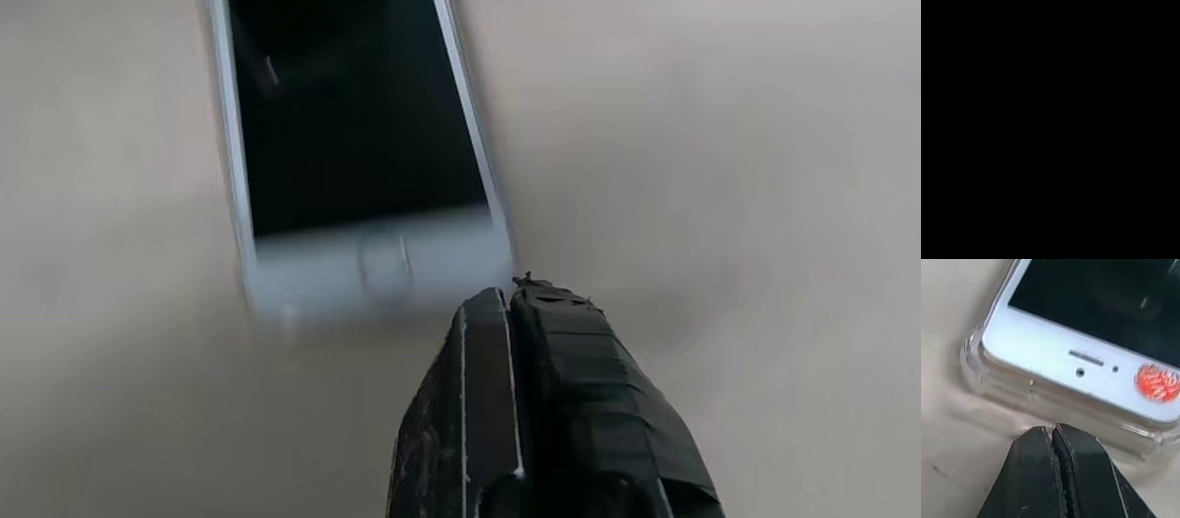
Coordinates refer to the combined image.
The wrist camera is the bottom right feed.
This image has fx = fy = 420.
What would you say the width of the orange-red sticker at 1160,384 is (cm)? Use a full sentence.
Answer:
The width across the orange-red sticker at 1160,384 works out to 1.2 centimetres.
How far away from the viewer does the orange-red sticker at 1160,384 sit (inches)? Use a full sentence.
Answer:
The depth of the orange-red sticker at 1160,384 is 4.1 inches.
